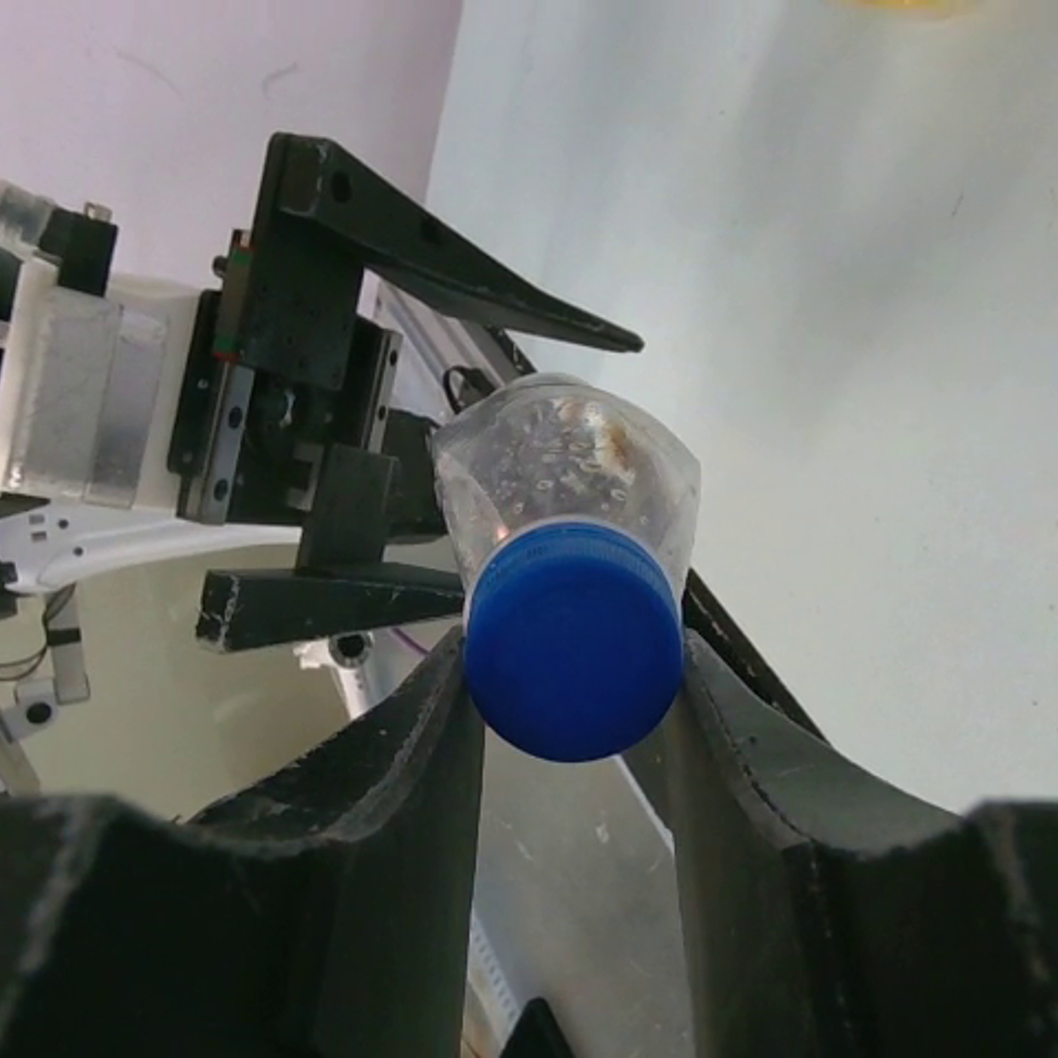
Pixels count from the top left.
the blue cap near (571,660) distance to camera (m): 0.116
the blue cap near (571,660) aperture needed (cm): 2.9
